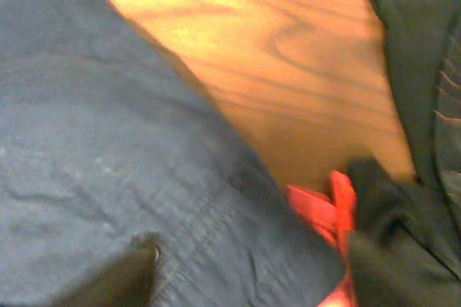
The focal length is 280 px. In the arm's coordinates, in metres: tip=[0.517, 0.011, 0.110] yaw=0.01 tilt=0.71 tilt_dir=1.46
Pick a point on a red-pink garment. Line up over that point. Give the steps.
Red-pink garment: at (327, 216)
Going straight down, the gripper lands at: (235, 242)
Offset right in the picture ≈ 0.068 m
Offset up in the picture ≈ 0.018 m
Picture right, in the arm's axes = (cos(yaw), sin(yaw)) = (cos(0.01), sin(0.01)) = (1.000, 0.010)
Picture up, in the arm's axes = (-sin(yaw), cos(yaw)) = (-0.010, 1.000)
Move = offset right × picture right + offset up × picture up = 0.068 × (1.000, 0.010) + 0.018 × (-0.010, 1.000) = (0.068, 0.019) m
Target = tip + move = (0.517, 0.011) + (0.068, 0.019) = (0.585, 0.030) m
Distance to move = √(0.068² + 0.019²) = 0.071 m
Already lined up (within 0.02 m)? 0.071 ≥ 0.02, so no
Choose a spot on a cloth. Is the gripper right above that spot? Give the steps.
Cloth: at (117, 162)
Going straight down, the gripper lands at: (235, 242)
Offset right in the picture ≈ -0.086 m
Offset up in the picture ≈ 0.054 m
Picture right, in the arm's axes = (cos(yaw), sin(yaw)) = (cos(0.01), sin(0.01)) = (1.000, 0.010)
Picture up, in the arm's axes = (-sin(yaw), cos(yaw)) = (-0.010, 1.000)
Move = offset right × picture right + offset up × picture up = -0.086 × (1.000, 0.010) + 0.054 × (-0.010, 1.000) = (-0.087, 0.053) m
Target = tip + move = (0.517, 0.011) + (-0.087, 0.053) = (0.430, 0.064) m
Distance to move = √((-0.087)² + 0.053²) = 0.102 m
Lined up (within 0.02 m)? 0.102 ≥ 0.02, so no
